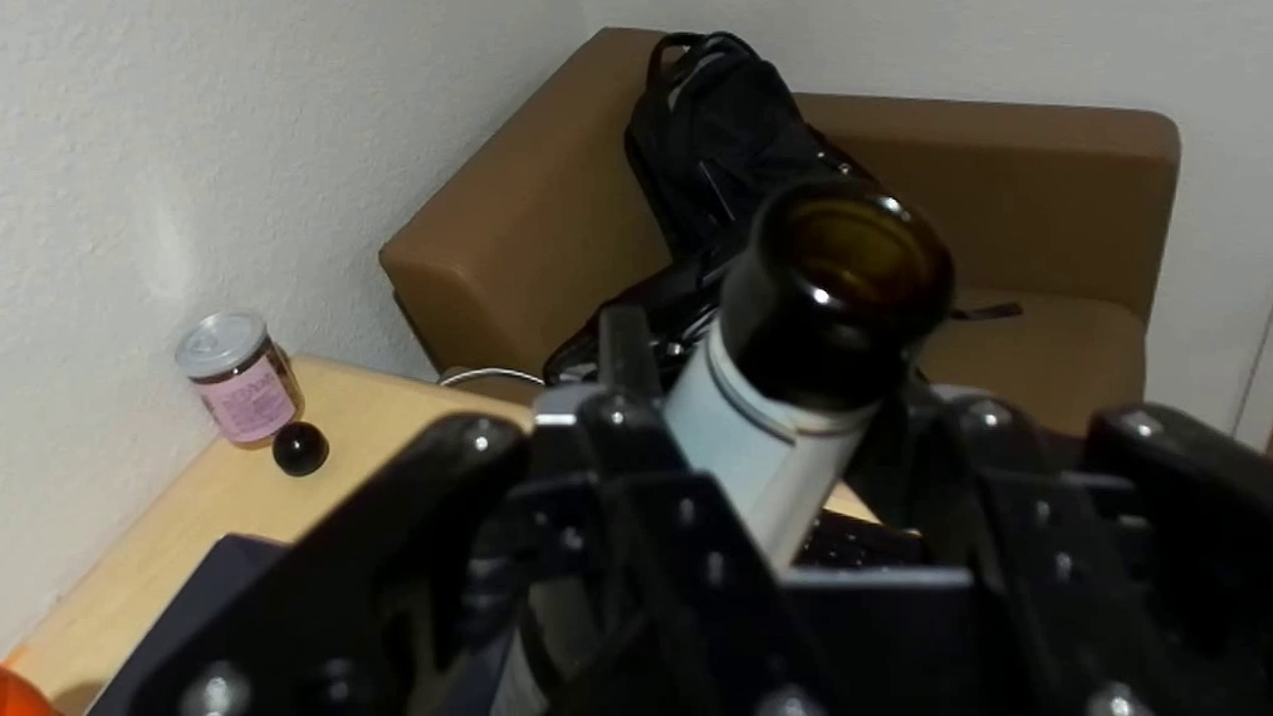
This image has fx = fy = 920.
Question: Tell me: the black backpack or the black ball, which is nearer the camera? Answer in a sentence.
Answer: Out of the black backpack and the black ball, closest to the camera is the black ball.

Question: How long is the jar in reality, in cm? Answer in a sentence.
Answer: The maximum extent of the jar is roughly 13.0 centimeters.

Question: distance the jar @ (253, 396) and the black ball @ (299, 449)
In cm, please. Answer in a sentence.
Answer: The actual distance between the jar and the black ball is close to 6.8 centimeters.

Question: Let me know whether the jar exceeds 5 centimeters in width. (yes/no)
Answer: yes

Question: between the brown sofa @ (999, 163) and the jar which is further from camera
Answer in a sentence.
Answer: Of the brown sofa and the jar, the camera is farther from the brown sofa.

